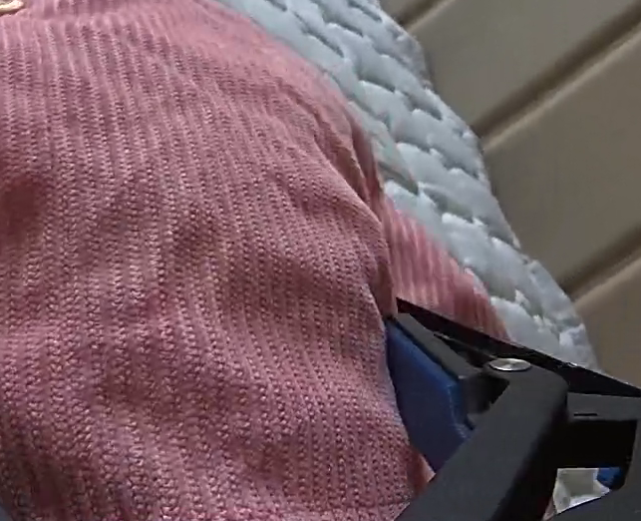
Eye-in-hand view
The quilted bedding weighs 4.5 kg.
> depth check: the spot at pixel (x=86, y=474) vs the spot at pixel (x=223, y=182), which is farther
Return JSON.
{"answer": "spot at pixel (x=223, y=182)"}
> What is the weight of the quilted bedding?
The quilted bedding weighs 4.5 kg.
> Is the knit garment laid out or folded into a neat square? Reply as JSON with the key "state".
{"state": "laid out"}
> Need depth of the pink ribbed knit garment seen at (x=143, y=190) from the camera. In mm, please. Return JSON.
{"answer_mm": 141}
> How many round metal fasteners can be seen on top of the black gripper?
There is one round metal fastener visible on the gripper.
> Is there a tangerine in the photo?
No, there isn't one.
